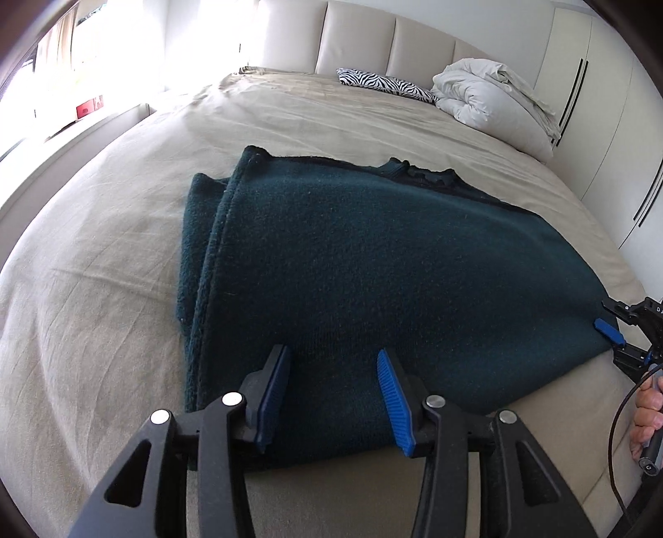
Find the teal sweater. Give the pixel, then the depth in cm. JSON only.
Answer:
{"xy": [373, 257], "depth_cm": 15.9}

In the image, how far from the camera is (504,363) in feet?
0.436

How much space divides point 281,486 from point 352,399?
0.053 m

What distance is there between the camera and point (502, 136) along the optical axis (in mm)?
824

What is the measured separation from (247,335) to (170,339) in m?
0.046

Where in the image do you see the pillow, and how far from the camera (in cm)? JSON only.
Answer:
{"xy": [492, 103], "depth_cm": 72.3}

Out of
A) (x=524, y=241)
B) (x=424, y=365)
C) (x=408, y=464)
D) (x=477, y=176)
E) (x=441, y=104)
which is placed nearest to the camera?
(x=408, y=464)

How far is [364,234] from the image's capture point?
0.556ft

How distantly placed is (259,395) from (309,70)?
1.742 metres

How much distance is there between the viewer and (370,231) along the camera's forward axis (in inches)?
6.79

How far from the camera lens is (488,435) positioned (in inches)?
2.33

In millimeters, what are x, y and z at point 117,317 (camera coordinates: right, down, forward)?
(-128, 19, 112)

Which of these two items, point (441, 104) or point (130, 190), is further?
point (441, 104)

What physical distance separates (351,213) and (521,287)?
161 mm

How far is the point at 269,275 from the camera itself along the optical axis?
0.139m

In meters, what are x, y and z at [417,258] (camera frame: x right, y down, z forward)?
(0.059, -0.018, 0.167)

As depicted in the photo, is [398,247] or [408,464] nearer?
[408,464]

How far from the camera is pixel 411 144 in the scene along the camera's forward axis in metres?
0.404

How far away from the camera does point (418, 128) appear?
54.0 centimetres
